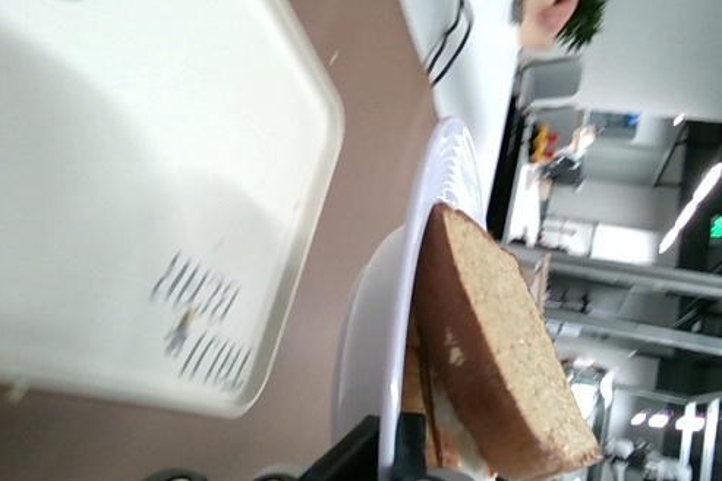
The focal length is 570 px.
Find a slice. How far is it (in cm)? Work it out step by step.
Position in the image: (491, 349)
Opposite edges: (429, 216), (547, 480)
Apparent size = sqrt((547 - 429)^2 + (480 - 216)^2) = 289 px
Physical size ≈ 8.3 cm
Distance from the camera = focal length * physical size / apparent size = 570 * 8.3 / 289 = 16.4 cm
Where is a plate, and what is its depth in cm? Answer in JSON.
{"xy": [366, 389], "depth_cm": 16.5}
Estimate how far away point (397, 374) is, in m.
0.135
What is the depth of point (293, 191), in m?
0.457
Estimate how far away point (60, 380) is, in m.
0.267
